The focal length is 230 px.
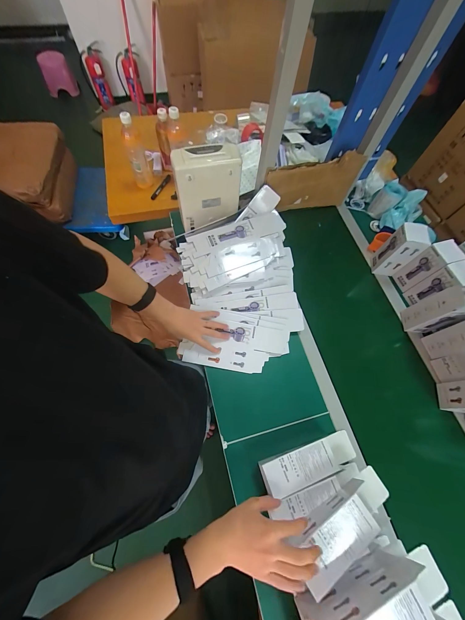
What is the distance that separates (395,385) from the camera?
75.5 cm

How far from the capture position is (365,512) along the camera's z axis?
39.8 cm

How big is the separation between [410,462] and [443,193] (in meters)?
1.327

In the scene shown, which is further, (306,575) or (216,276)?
(216,276)

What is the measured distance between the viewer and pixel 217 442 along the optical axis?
114.0cm

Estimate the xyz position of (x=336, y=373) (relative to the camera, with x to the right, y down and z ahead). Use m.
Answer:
(0.407, 0.252, 0.880)

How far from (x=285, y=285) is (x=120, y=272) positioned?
1.506 ft

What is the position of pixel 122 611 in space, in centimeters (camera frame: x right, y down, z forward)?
(-14.4, 39.6, 26.9)

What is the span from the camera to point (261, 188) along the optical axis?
759mm

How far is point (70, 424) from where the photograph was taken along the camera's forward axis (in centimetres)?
27.1

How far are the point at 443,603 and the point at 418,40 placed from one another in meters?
1.112

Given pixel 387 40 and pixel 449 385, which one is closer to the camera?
pixel 387 40

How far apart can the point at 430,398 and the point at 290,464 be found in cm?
52.1

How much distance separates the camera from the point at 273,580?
33.2cm

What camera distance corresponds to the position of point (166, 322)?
56.6 centimetres

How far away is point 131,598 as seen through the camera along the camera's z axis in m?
0.280

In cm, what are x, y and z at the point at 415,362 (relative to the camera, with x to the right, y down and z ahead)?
(60.7, 17.8, 74.9)

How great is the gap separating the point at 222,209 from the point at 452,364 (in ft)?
2.676

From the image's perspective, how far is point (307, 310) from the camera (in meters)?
1.005

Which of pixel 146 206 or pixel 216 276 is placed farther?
pixel 146 206

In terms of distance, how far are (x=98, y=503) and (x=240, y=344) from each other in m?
0.460

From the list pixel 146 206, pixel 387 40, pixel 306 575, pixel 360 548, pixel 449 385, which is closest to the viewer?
pixel 306 575

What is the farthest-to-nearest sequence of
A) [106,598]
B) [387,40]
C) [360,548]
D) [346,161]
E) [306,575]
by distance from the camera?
[346,161], [387,40], [360,548], [306,575], [106,598]
